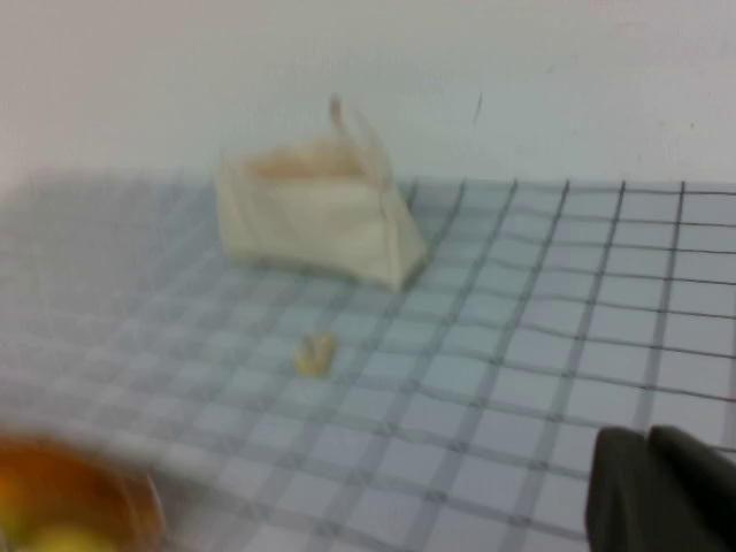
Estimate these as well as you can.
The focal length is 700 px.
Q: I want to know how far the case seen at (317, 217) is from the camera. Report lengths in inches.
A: Approximately 21.7 in.
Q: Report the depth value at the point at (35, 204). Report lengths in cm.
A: Approximately 84.2 cm.
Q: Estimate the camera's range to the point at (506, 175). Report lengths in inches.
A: Approximately 26.6 in.
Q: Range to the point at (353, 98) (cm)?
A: Approximately 68.5 cm.
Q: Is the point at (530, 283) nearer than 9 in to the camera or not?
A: No.
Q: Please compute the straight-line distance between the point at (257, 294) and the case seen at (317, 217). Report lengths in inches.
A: Approximately 3.9 in.
